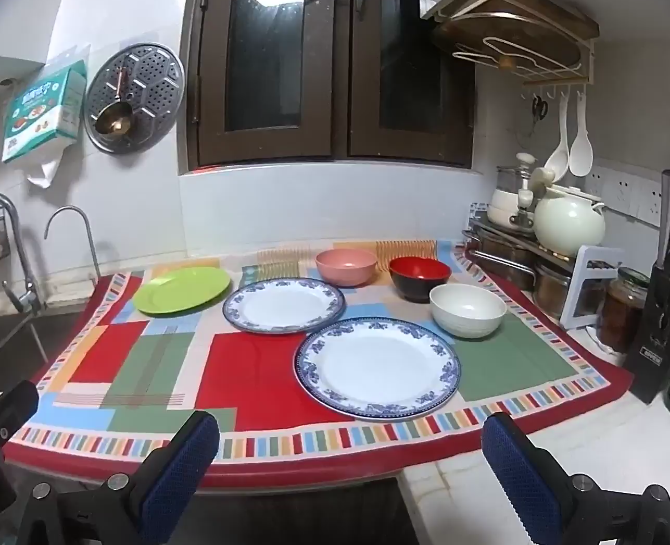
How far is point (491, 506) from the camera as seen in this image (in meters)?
0.203

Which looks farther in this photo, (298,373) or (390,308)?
(390,308)

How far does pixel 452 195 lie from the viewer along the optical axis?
0.787 metres

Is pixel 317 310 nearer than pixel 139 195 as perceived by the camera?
Yes

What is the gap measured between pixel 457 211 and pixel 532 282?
0.278 m

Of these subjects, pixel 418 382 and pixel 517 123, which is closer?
pixel 418 382

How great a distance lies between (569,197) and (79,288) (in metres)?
1.165

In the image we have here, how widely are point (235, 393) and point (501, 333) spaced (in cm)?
42.5

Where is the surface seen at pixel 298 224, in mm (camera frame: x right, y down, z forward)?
(-88, -115, 761)

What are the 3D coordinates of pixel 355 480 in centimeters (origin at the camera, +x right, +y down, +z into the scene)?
(1.8, 19.4, 25.6)

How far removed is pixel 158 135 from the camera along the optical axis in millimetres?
624

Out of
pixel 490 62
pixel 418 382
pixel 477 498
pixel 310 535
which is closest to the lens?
pixel 477 498

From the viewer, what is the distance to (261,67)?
657mm

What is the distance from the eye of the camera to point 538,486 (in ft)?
0.183

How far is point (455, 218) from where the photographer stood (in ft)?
2.661

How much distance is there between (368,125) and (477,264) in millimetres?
442

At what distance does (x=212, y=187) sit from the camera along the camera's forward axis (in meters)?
0.697

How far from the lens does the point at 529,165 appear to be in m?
0.632

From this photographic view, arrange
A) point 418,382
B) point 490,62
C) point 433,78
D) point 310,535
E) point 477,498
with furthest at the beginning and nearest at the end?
point 433,78 > point 490,62 > point 418,382 > point 310,535 > point 477,498

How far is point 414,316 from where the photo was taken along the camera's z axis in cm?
54.5

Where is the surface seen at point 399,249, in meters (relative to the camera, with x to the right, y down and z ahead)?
(0.158, -0.059, 0.779)

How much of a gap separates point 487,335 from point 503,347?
4.0 cm

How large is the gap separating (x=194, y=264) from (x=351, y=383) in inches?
20.66
